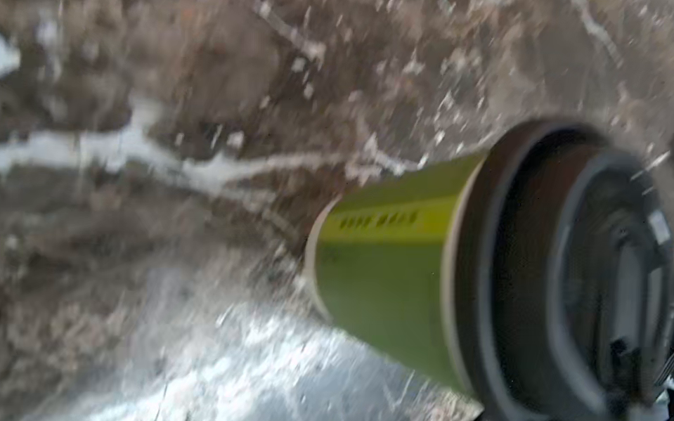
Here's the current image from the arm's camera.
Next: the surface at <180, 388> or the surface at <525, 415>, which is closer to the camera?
surface at <525, 415>
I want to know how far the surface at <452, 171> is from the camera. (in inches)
5.3
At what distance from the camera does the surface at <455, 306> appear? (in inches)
4.4
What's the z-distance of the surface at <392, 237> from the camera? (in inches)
5.6
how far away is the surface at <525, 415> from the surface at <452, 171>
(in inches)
2.5
